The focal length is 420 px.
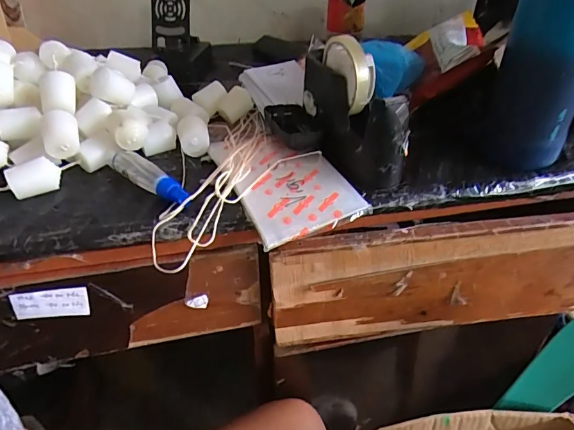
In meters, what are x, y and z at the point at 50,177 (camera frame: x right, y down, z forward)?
(-0.260, -0.041, 0.459)

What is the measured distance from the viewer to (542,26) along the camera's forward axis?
0.438 meters

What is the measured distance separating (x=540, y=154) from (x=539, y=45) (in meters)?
0.121

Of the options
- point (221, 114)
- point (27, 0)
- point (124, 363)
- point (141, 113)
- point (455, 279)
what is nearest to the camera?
point (455, 279)

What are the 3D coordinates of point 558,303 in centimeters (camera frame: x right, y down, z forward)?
(33.4, 10.9, 51.4)

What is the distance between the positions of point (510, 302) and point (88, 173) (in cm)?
52.5

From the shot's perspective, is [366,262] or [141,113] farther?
[141,113]

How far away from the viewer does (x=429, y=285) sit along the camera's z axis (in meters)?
0.475

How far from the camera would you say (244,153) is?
48.5 centimetres

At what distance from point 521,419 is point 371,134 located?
362mm

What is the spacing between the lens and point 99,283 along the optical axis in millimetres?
426

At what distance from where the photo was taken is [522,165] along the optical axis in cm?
49.4

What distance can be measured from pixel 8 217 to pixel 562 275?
2.028 feet

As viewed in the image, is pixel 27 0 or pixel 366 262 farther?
pixel 27 0

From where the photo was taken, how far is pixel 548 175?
1.615ft

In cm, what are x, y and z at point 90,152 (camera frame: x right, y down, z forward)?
(-22.8, -7.3, 48.6)

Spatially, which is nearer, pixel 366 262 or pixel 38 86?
pixel 366 262

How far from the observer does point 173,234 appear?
0.415m

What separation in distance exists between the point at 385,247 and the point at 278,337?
0.161 metres

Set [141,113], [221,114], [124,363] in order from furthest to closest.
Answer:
[124,363]
[221,114]
[141,113]

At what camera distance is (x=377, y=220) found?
1.529 ft

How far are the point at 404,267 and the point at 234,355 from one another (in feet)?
2.336

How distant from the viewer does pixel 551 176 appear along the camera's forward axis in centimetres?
49.0
